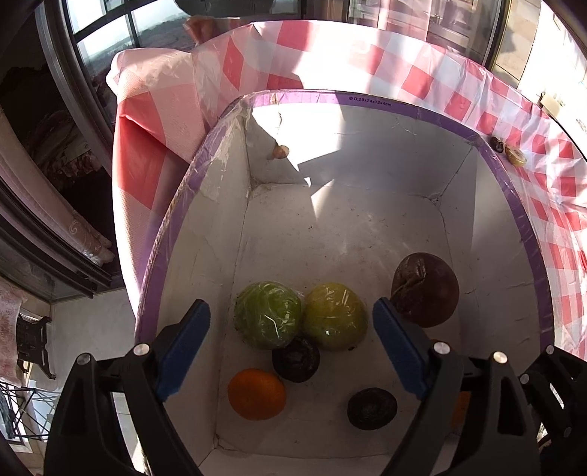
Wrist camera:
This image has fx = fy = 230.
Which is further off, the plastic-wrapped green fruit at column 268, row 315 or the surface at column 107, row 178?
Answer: The surface at column 107, row 178 lies farther out.
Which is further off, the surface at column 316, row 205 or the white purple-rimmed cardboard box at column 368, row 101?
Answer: The surface at column 316, row 205 lies farther out.
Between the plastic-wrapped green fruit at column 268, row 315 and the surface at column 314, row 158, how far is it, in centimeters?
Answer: Roughly 16 centimeters in a straight line.
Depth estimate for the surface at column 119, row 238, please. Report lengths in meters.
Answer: Estimated at 0.09 meters.
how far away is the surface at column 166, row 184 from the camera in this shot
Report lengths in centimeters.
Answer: Around 12 centimeters.
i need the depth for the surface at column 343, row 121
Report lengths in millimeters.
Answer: Somewhere near 193 millimeters.
